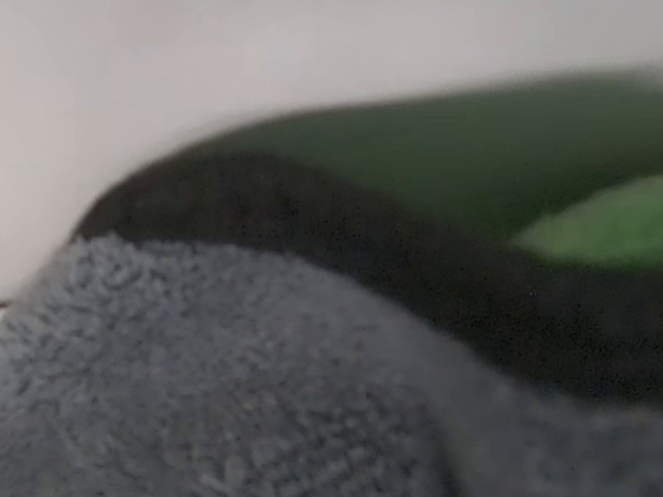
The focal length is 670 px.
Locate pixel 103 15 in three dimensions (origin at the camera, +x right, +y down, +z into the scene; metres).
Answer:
(-0.020, -0.018, 0.057)

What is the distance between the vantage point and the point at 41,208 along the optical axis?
0.254 ft

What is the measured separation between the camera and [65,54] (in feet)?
0.195

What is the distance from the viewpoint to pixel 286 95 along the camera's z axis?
0.069 m

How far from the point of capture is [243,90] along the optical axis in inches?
2.64

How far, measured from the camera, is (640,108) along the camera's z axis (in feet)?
0.260

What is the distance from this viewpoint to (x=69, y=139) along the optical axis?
68 millimetres

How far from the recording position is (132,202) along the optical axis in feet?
0.243

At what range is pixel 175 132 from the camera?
7.1cm

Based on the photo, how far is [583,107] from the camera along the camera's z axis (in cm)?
7.8
